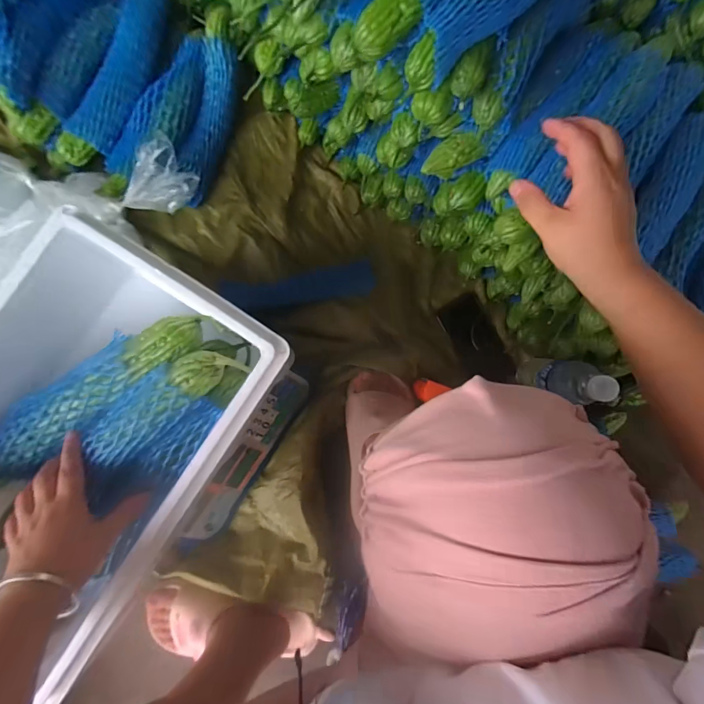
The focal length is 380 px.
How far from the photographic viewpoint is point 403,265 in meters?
0.647

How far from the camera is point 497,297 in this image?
0.636m

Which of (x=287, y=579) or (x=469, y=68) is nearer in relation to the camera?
(x=469, y=68)

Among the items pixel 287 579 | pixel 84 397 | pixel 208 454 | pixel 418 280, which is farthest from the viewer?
pixel 418 280

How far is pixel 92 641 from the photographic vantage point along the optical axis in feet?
1.138

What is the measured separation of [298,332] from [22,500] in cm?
37.3

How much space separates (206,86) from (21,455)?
0.565m

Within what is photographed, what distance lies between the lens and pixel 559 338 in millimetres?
645

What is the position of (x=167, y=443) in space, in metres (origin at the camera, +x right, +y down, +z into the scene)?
(-0.192, 0.095, 0.400)

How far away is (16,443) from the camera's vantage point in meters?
0.415

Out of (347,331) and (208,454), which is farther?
(347,331)

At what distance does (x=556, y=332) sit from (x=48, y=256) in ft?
2.295

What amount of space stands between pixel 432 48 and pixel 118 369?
0.459m

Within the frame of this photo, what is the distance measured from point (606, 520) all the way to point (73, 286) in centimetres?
51.8

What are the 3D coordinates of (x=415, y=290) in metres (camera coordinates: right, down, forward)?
(0.109, -0.105, 0.653)

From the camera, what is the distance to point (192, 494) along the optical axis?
36.4 centimetres

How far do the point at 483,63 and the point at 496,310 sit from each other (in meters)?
0.367

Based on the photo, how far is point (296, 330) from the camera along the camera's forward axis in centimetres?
60.0

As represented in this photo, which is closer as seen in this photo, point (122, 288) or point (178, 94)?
point (122, 288)

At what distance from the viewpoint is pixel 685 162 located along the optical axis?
477 mm

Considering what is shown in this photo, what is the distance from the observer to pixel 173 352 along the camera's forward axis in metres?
0.396

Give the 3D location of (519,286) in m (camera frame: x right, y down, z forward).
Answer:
(0.255, -0.100, 0.584)

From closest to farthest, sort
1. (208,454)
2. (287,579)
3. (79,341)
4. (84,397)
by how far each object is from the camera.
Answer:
(208,454)
(84,397)
(79,341)
(287,579)
